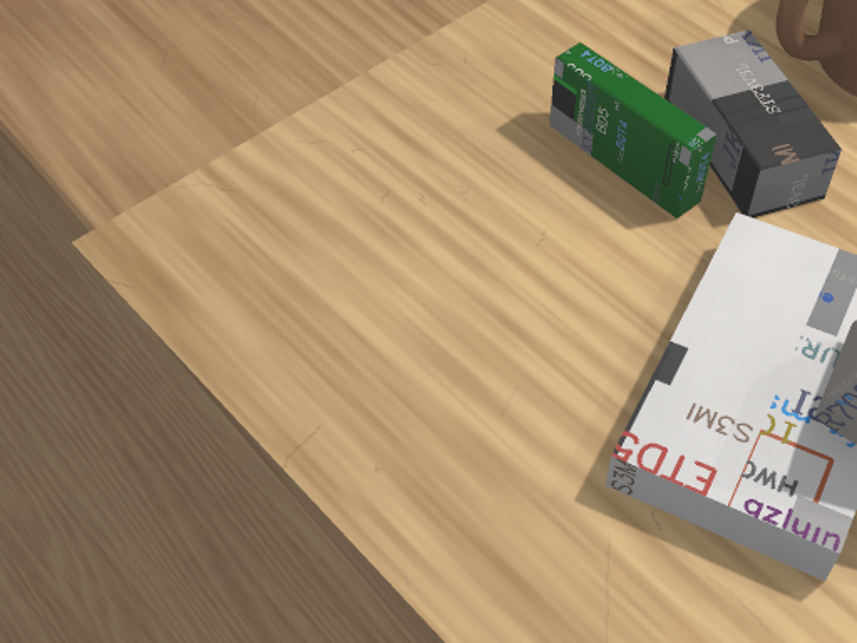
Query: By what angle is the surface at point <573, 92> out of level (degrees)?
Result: 90
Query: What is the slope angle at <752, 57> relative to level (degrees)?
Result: 0
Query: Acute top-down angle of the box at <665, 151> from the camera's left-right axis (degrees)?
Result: 49
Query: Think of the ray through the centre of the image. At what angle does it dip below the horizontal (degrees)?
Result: 52
